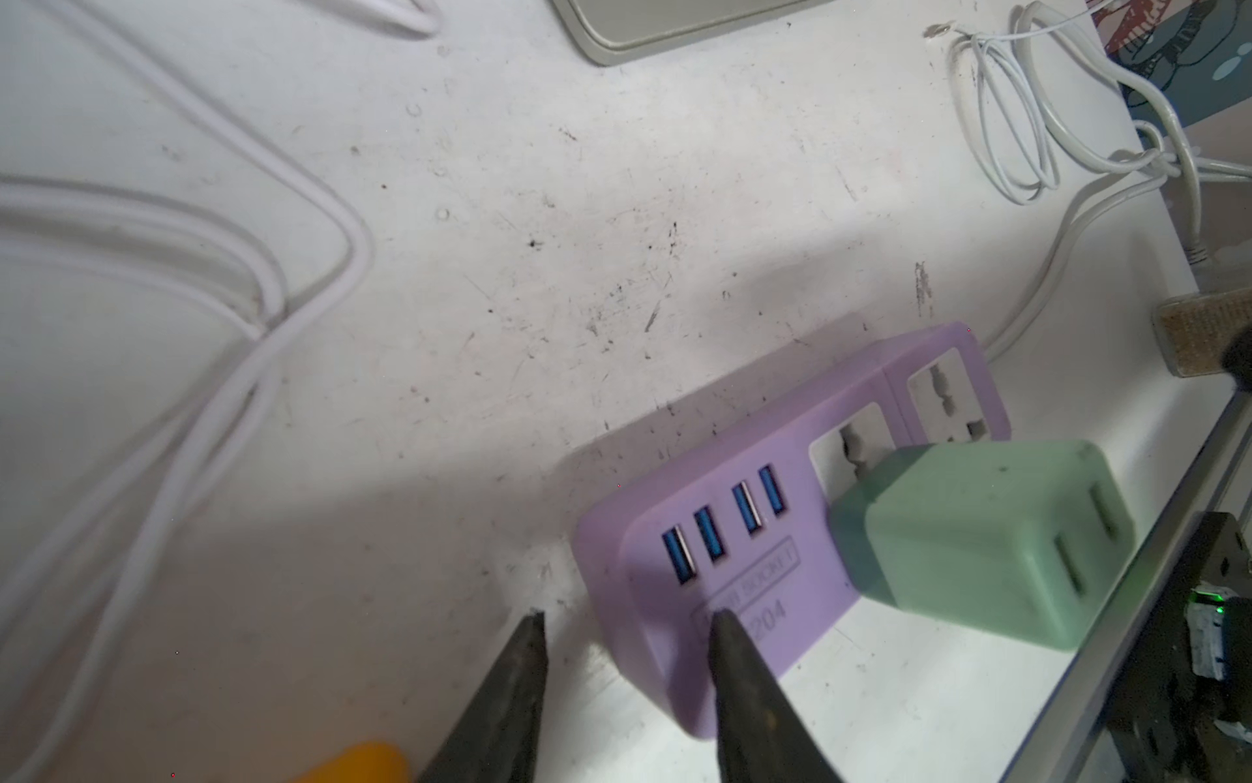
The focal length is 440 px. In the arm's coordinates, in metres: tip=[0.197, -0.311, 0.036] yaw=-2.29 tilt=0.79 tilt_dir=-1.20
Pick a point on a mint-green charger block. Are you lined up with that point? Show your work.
Mint-green charger block: pixel (984, 536)
Spot straight below the gripper: (620, 630)
Error right in the picture ≈ 0.058 m
Error up in the picture ≈ 0.020 m
Picture right, in the arm's axes = (cos(yaw), sin(yaw)) = (cos(-2.29), sin(-2.29)) = (-0.659, -0.752)
Picture up, in the arm's axes = (-sin(yaw), cos(yaw)) = (0.752, -0.659)
Move = error right × picture right + error up × picture up = 0.058 × (-0.659, -0.752) + 0.020 × (0.752, -0.659) = (-0.023, -0.057) m
Goal = tip + move = (0.197, -0.311) + (-0.023, -0.057) = (0.174, -0.368) m
Distance to move = √((-0.023)² + (-0.057)²) = 0.061 m
Lined up (within 0.02 m)? 0.061 ≥ 0.02, so no
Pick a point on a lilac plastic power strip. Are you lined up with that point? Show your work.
Lilac plastic power strip: pixel (706, 539)
Spot straight below the gripper: (620, 630)
Error right in the picture ≈ 0.020 m
Error up in the picture ≈ 0.018 m
Picture right, in the arm's axes = (cos(yaw), sin(yaw)) = (cos(-2.29), sin(-2.29)) = (-0.659, -0.752)
Picture up, in the arm's axes = (-sin(yaw), cos(yaw)) = (0.752, -0.659)
Move = error right × picture right + error up × picture up = 0.020 × (-0.659, -0.752) + 0.018 × (0.752, -0.659) = (0.000, -0.027) m
Goal = tip + move = (0.197, -0.311) + (0.000, -0.027) = (0.197, -0.338) m
Distance to move = √(0.000² + (-0.027)²) = 0.027 m
Lined up (within 0.02 m)? 0.027 ≥ 0.02, so no
